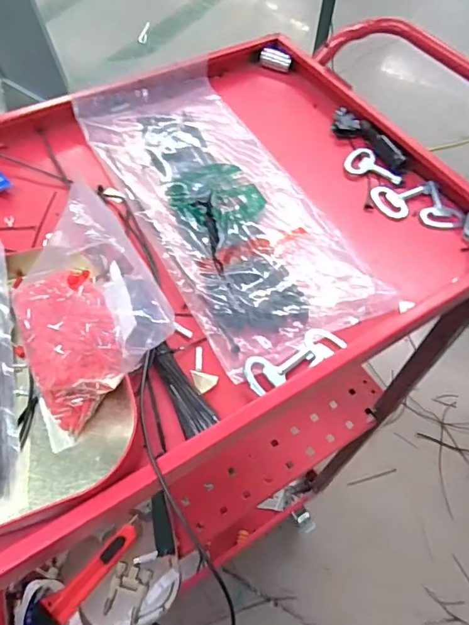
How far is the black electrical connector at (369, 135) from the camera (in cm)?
56.0
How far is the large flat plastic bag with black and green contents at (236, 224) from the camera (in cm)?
50.2
